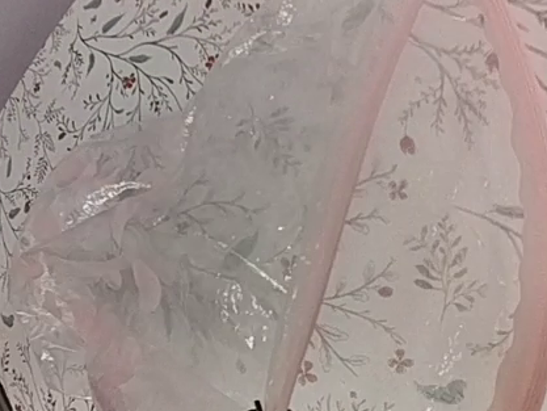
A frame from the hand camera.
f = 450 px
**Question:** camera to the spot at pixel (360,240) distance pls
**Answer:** approximately 0.244 meters

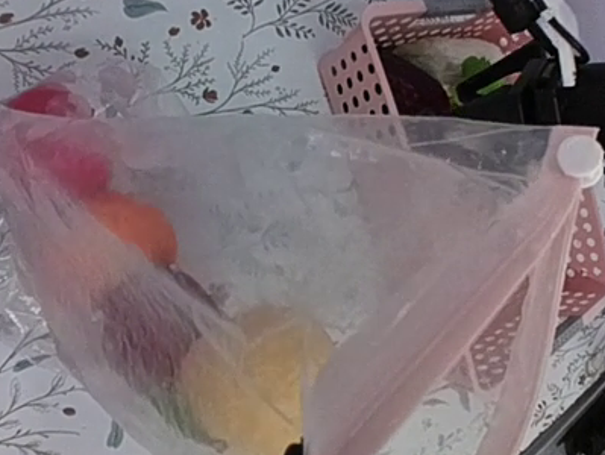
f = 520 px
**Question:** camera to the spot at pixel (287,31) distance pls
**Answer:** approximately 0.390 meters

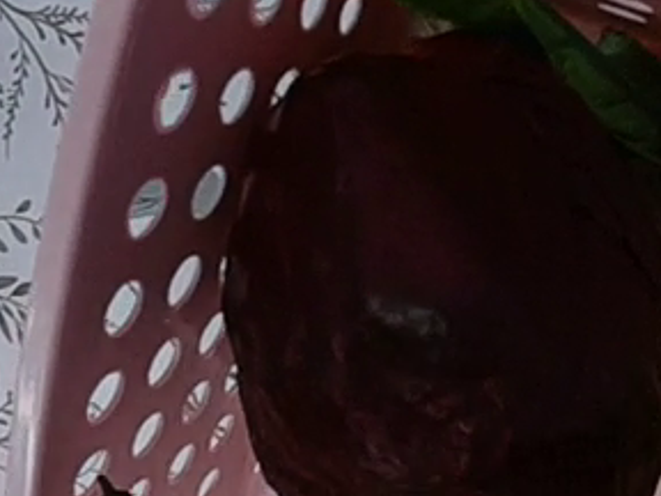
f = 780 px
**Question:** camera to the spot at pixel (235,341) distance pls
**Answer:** approximately 0.115 meters

